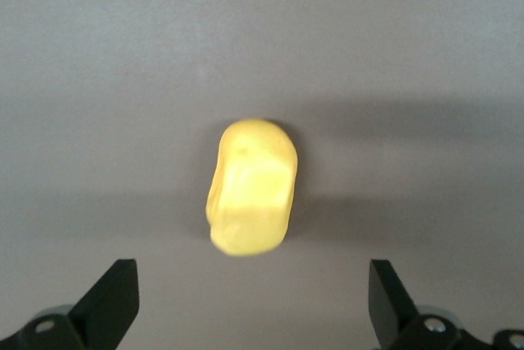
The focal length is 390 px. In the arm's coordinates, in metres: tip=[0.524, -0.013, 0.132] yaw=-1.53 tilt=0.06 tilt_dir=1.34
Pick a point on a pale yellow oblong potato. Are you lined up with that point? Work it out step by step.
Pale yellow oblong potato: at (251, 189)
Where the gripper would land: (271, 220)
Error right in the image ≈ -0.011 m
Error up in the image ≈ 0.022 m
Image right, in the arm's axes = (cos(yaw), sin(yaw)) = (cos(-1.53), sin(-1.53)) = (0.041, -0.999)
Image up, in the arm's axes = (-sin(yaw), cos(yaw)) = (0.999, 0.041)
Move = error right * image right + error up * image up = -0.011 * (0.041, -0.999) + 0.022 * (0.999, 0.041) = (0.022, 0.012) m
New position = tip + move = (0.524, -0.013) + (0.022, 0.012) = (0.546, -0.001) m
Distance to move = sqrt(0.022^2 + 0.012^2) = 0.025 m
Lined up (within 0.02 m)? 0.025 >= 0.02, so no
